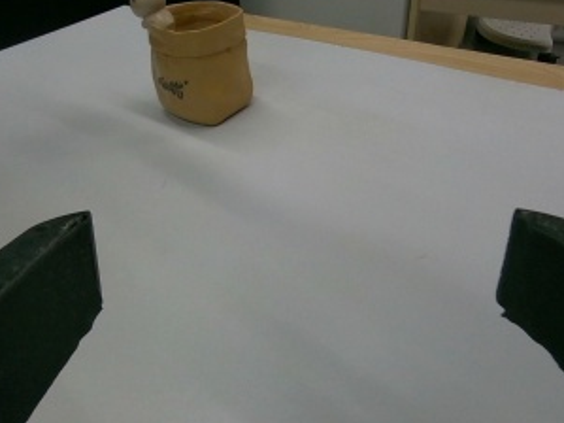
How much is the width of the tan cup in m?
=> 0.075
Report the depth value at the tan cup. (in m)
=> 0.300
